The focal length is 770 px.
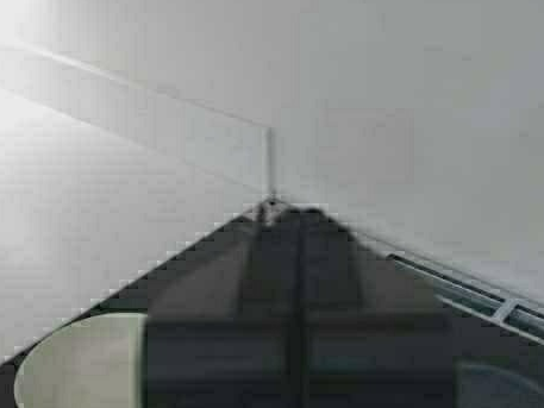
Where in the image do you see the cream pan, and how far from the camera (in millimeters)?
(80,382), 743 millimeters

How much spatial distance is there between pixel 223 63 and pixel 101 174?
9.44 inches

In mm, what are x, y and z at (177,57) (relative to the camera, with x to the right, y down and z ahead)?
(-126, -196, 1032)

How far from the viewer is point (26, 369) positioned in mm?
721

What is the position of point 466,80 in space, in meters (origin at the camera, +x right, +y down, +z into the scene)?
(0.200, -0.128, 0.776)

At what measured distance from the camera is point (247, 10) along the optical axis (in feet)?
3.017

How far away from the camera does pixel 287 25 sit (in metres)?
0.892

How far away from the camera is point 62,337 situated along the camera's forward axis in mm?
750

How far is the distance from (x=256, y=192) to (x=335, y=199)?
11.8 centimetres

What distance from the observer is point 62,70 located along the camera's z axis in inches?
47.63

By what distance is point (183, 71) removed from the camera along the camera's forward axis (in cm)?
103.7

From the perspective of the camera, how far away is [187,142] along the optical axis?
1.092 m

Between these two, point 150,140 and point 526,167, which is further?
point 150,140

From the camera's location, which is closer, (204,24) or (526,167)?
(526,167)

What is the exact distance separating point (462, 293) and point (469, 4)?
33.0 cm

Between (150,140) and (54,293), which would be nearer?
(54,293)

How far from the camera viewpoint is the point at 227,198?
1012 mm

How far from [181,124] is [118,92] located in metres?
0.129
